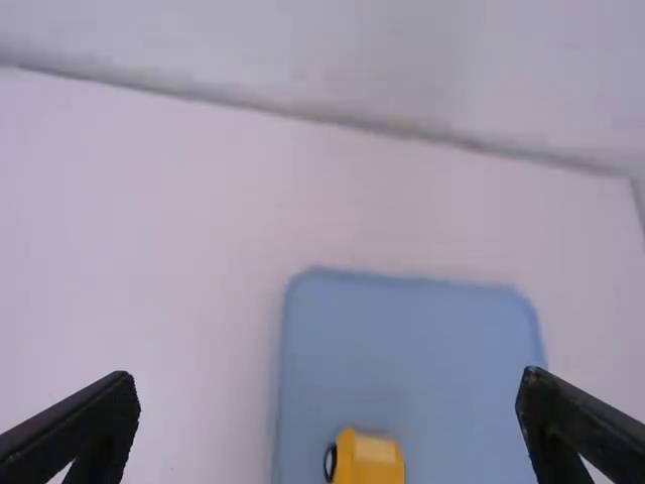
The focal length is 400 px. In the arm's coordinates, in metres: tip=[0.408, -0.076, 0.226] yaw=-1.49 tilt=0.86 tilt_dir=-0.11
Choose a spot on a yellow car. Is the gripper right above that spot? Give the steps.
Yellow car: pixel (359, 458)
Where the gripper would land: (260, 404)
Offset right in the image ≈ 0.073 m
Offset up in the image ≈ -0.039 m
Image right, in the arm's axes = (cos(yaw), sin(yaw)) = (cos(-1.49), sin(-1.49)) = (0.081, -0.997)
Image up, in the arm's axes = (-sin(yaw), cos(yaw)) = (0.997, 0.081)
Move = offset right × image right + offset up × image up = 0.073 × (0.081, -0.997) + (-0.039) × (0.997, 0.081) = (-0.033, -0.076) m
New position = tip + move = (0.408, -0.076) + (-0.033, -0.076) = (0.375, -0.152) m
Length of the move = √((-0.033)² + (-0.076)²) = 0.083 m
Lined up (within 0.02 m)? 0.083 ≥ 0.02, so no
